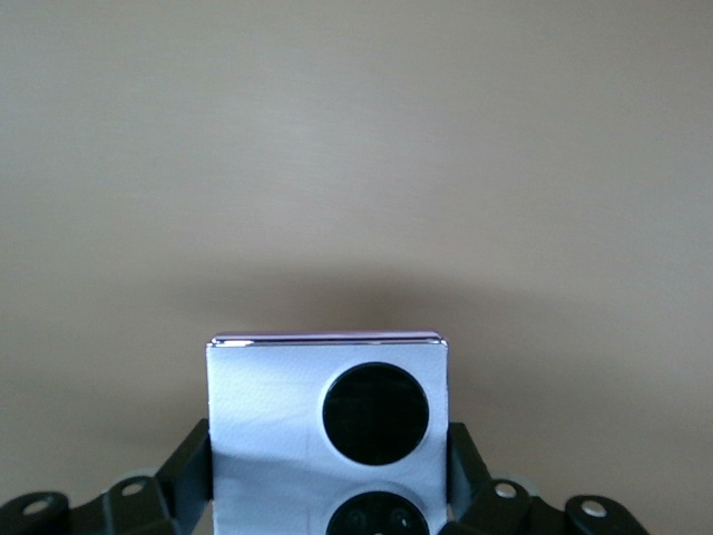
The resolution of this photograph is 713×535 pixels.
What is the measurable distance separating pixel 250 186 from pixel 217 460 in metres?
0.138

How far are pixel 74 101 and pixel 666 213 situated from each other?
31.2cm

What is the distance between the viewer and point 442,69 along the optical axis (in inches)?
8.51

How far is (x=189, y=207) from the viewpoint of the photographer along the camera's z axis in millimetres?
225

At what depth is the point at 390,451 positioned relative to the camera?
0.127 metres

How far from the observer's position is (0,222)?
22.5cm

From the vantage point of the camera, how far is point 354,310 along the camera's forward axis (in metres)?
0.232

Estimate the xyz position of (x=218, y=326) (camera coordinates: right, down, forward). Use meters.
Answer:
(-0.076, 0.029, 0.232)

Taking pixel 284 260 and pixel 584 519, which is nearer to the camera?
pixel 584 519

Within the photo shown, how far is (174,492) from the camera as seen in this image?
0.380ft

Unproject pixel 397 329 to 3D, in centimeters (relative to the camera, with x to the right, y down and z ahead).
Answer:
(2.0, 3.1, 23.3)

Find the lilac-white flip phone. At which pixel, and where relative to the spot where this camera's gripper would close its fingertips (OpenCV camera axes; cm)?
(328, 430), offset (0.1, -1.6, -3.8)

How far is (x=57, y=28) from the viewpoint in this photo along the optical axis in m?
0.213

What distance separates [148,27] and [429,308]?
20.1cm

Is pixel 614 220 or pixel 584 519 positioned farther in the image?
pixel 614 220

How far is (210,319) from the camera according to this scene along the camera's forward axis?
0.761 feet

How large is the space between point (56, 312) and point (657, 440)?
34.0 cm
